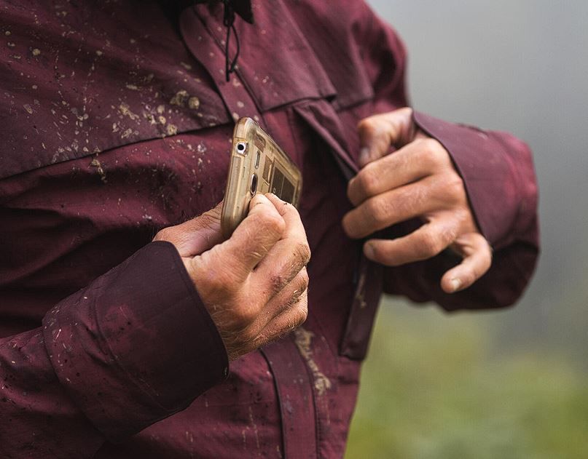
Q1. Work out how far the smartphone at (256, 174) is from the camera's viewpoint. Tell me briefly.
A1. Close to 69.3 cm.

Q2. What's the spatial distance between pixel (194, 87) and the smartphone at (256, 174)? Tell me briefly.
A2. Roughly 11.4 cm in a straight line.

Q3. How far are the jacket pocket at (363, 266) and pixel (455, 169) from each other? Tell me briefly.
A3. 11.1 cm or so.

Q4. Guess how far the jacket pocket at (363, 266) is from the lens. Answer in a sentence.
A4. I'd say 89.8 cm.

